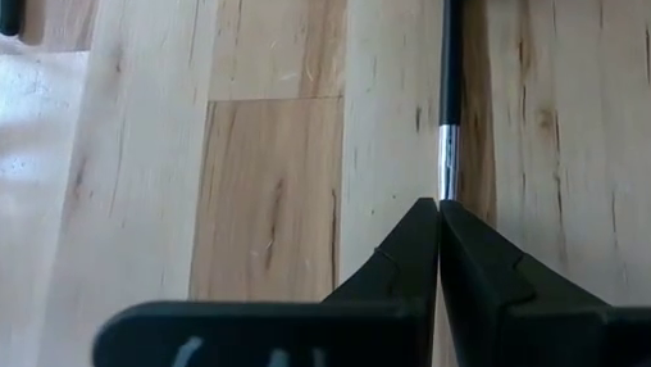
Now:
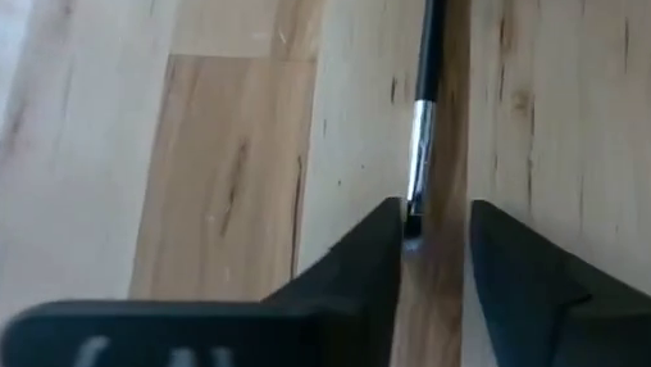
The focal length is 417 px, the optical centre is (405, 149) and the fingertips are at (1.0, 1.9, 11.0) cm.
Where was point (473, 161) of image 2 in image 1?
[501, 182]
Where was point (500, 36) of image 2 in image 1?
[519, 57]
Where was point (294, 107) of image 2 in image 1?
[325, 142]
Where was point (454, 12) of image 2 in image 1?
[471, 35]
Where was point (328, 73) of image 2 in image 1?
[355, 107]
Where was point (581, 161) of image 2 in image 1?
[609, 174]
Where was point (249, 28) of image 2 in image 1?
[278, 71]
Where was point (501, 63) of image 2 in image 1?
[522, 84]
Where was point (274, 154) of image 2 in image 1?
[309, 189]
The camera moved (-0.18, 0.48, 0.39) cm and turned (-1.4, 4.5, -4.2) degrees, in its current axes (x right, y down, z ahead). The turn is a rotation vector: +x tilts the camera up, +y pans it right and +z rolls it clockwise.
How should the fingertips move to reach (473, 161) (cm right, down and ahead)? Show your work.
Match in image 1: (501, 182)
Lens distortion: small
Corrected for the turn = (501, 182) rotated by (1.4, -4.5, 4.2) degrees = (465, 177)
Shift in y = 177 - 161 = 16 px
Pixels from centre = 177 - 149 = 28 px
Depth = (focal length · move down - pixels from centre · move ahead) / shift = (417 · 0.48 - 28 · 0.39) / 16 = (200.16 - 10.92) / 16 = 189.24 / 16 = 11.8 cm
Right of the camera = (x - centre x) · depth / focal length = (473 - 405) · 11.8 / 417 = 1.9 cm
Down from the camera = (y - centre y) · depth / focal length = (161 - 149) · 11.8 / 417 = 0.3 cm
Offset = (right, down, depth) - fingertips = (1.9, 0.3, 11.8) - (1.0, 1.9, 11.0) = (0.9, -1.6, 0.8) cm
If I closed now, would that point be between the fingertips? maybe
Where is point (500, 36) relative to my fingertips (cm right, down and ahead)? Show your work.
Match in image 1: (519, 57)
Lens distortion: small
Corrected for the turn = (519, 57) rotated by (1.4, -4.5, 4.2) degrees = (492, 55)
Shift in y = 55 - 36 = 19 px
Pixels from centre = 55 - 149 = -94 px
Depth = (focal length · move down - pixels from centre · move ahead) / shift = (417 · 0.48 - (-94) · 0.39) / 19 = (200.16 - (-36.66)) / 19 = 236.82 / 19 = 12.5 cm
Right of the camera = (x - centre x) · depth / focal length = (500 - 405) · 12.5 / 417 = 2.8 cm
Down from the camera = (y - centre y) · depth / focal length = (36 - 149) · 12.5 / 417 = -3.4 cm
Offset = (right, down, depth) - fingertips = (2.8, -3.4, 12.5) - (1.0, 1.9, 11.0) = (1.8, -5.3, 1.5) cm
If I closed now, would that point be between the fingertips? no
